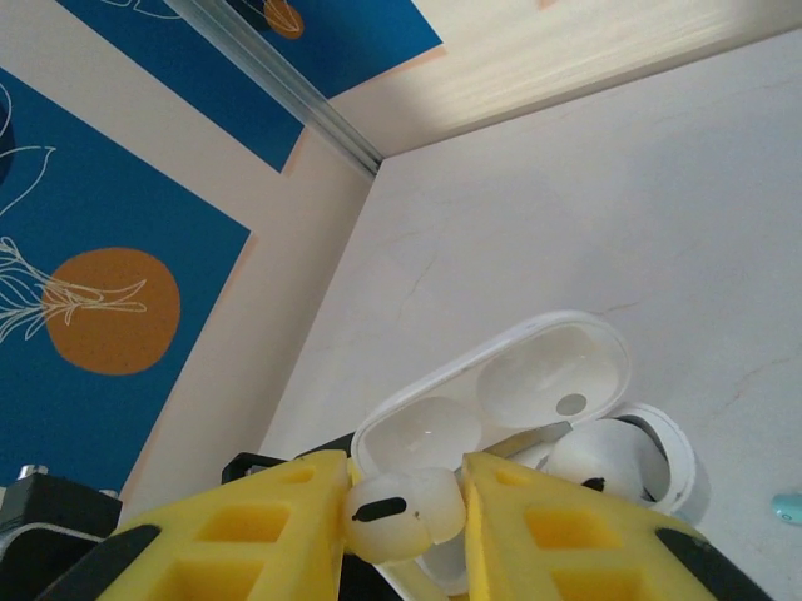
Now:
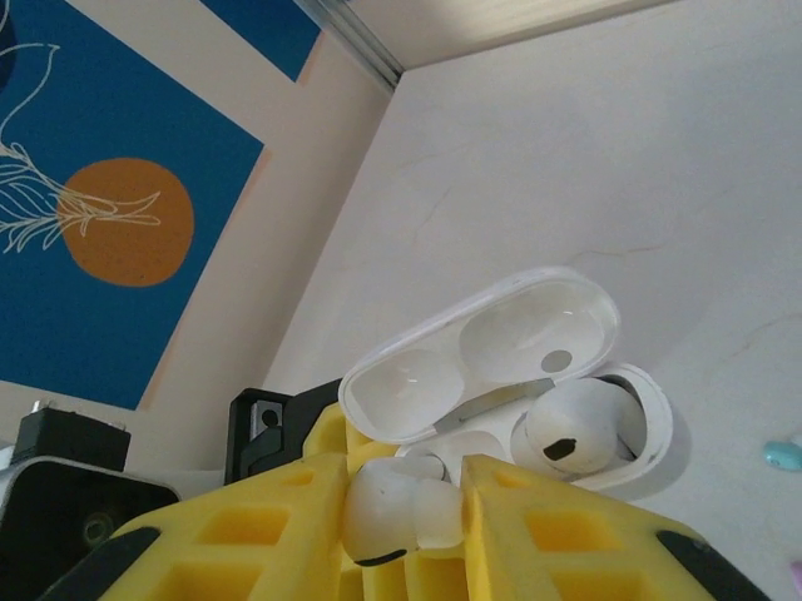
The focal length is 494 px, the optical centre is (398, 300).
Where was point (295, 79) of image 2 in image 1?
[280, 170]
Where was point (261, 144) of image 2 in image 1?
[247, 231]
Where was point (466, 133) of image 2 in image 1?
[444, 210]
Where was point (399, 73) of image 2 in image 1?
[378, 161]
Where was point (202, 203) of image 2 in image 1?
[188, 289]
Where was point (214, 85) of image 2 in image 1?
[202, 178]
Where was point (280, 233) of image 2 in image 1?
[267, 316]
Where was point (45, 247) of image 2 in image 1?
[27, 337]
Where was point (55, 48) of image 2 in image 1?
[52, 149]
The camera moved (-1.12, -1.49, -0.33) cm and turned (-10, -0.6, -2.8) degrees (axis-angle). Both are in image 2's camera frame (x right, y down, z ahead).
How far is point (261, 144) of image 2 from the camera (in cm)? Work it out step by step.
In image 1: (247, 231)
Lens distortion: small
With the camera's turn undone = (247, 231) rotated by (10, 0.6, 2.8) degrees = (252, 133)
Shift in y = 133 − 144 = -11 px
Pixels from centre = 133 − 300 = -167 px
Depth = (focal length × move down − pixels from centre × move ahead) ÷ shift = (494 × (-1.49) − (-167) × (-0.33)) ÷ (-11) = (-736.06 − 55.11) ÷ (-11) = -791.17 ÷ (-11) = 71.9 cm
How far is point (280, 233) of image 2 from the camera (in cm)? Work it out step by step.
In image 1: (267, 316)
Lens distortion: small
With the camera's turn undone = (267, 316) rotated by (10, 0.6, 2.8) degrees = (273, 223)
Shift in y = 223 − 233 = -10 px
Pixels from centre = 223 − 300 = -77 px
Depth = (focal length × move down − pixels from centre × move ahead) ÷ shift = (494 × (-1.49) − (-77) × (-0.33)) ÷ (-10) = (-736.06 − 25.41) ÷ (-10) = -761.47 ÷ (-10) = 76.1 cm
